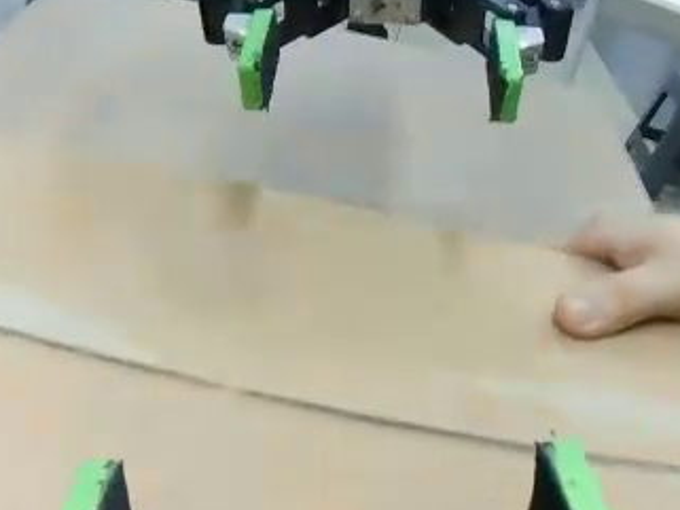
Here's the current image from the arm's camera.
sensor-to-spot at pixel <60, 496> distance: 7 inches
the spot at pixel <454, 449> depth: 9 inches
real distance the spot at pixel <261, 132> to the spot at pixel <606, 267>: 12 inches
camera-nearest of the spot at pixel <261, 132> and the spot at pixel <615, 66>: The spot at pixel <261, 132>
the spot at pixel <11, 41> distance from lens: 24 inches
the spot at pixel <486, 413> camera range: 10 inches
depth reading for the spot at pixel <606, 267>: 13 inches
